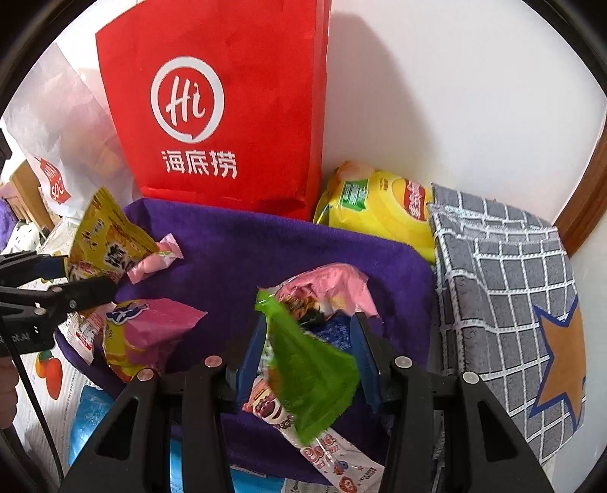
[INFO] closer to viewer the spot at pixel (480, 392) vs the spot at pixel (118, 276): the spot at pixel (480, 392)
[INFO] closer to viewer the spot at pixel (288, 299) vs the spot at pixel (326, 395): the spot at pixel (326, 395)
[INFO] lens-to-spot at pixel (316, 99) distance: 141 mm
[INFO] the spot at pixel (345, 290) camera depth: 154 mm
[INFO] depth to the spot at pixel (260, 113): 147 mm
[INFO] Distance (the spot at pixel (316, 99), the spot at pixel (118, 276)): 189 mm
